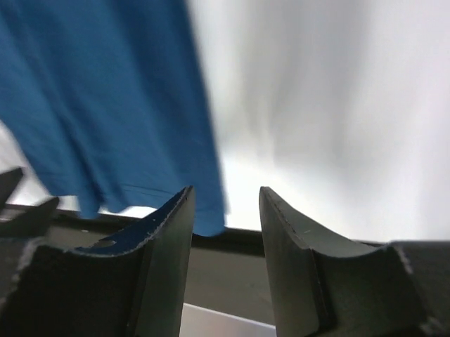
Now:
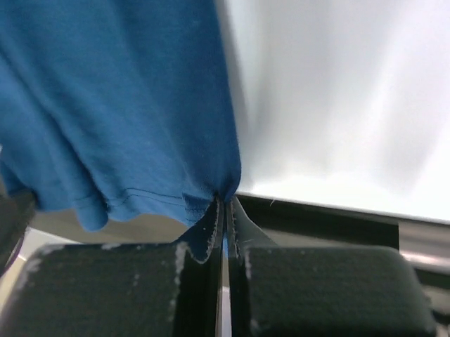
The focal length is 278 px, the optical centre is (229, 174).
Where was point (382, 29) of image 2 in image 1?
[322, 136]
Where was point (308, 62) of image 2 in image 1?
[282, 153]
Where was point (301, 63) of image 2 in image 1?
[278, 154]
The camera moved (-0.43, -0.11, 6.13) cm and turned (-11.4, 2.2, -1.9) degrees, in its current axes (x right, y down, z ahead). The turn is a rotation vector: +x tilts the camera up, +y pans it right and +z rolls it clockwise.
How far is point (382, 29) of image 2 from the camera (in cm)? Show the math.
Same point in image 1: (322, 136)
Lens distortion: small
Corrected for the turn = (322, 136) rotated by (11.4, -2.2, 1.9) degrees = (317, 81)
Shift in x = 317 - 382 = -65 px
Pixels from centre = 317 - 229 = 88 px
Depth = (focal length * move right - pixels from centre * move ahead) / shift = (278 * (-0.43) - 88 * 6.13) / (-65) = (-119.54 - 539.44) / (-65) = -658.98 / (-65) = 10.1 cm
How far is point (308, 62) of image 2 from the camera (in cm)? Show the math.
Same point in image 1: (282, 153)
Lens distortion: small
Corrected for the turn = (282, 153) rotated by (11.4, -2.2, 1.9) degrees = (274, 98)
Shift in y = 98 - 62 = 36 px
Pixels from centre = 98 - 174 = -76 px
Depth = (focal length * move down - pixels from centre * move ahead) / shift = (278 * (-0.11) - (-76) * 6.13) / 36 = (-30.58 - (-465.88)) / 36 = 435.3 / 36 = 12.1 cm
